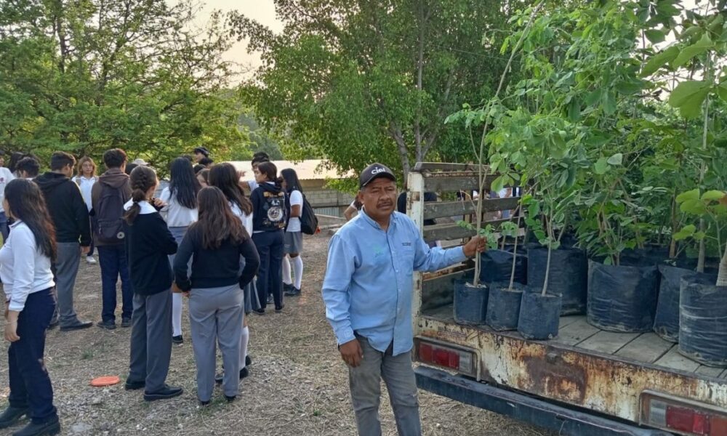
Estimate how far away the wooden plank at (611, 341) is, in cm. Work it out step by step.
Edges: (576, 346), (639, 334)
Real span ≈ 35.7 cm
Apparent span = √((639 − 576)² + (346 − 334)²) = 64 px
Focal length ≈ 560 px
Distance = focal length × real span / apparent span = 560 × 35.7 / 64 = 312.4 cm
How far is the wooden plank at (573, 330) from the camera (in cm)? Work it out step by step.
Edges: (558, 331), (599, 331)
Real span ≈ 24.2 cm
Apparent span = 599 − 558 = 41 px
Distance = focal length × real span / apparent span = 560 × 24.2 / 41 = 330.5 cm
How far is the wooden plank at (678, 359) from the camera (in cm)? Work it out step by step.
Edges: (669, 350), (694, 371)
Real span ≈ 16.6 cm
Apparent span = √((694 − 669)² + (371 − 350)²) = 33 px
Distance = focal length × real span / apparent span = 560 × 16.6 / 33 = 281.7 cm
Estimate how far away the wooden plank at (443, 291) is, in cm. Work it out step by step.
Edges: (421, 288), (472, 276)
Real span ≈ 36.0 cm
Apparent span = √((472 − 421)² + (288 − 276)²) = 52 px
Distance = focal length × real span / apparent span = 560 × 36.0 / 52 = 387.7 cm
